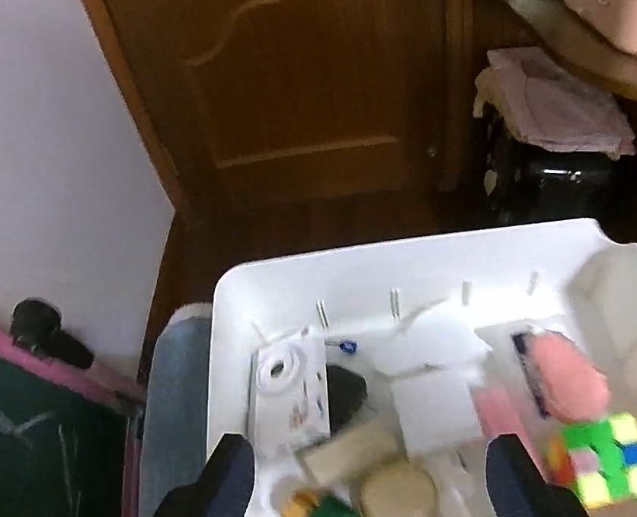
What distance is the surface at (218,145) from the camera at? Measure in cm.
129.5 cm

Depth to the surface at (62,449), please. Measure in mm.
400 mm

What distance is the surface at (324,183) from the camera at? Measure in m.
1.408 m

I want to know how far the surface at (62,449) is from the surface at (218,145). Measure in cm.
102.9 cm

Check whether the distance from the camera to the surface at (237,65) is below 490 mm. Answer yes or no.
no

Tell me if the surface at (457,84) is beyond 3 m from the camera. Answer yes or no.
no

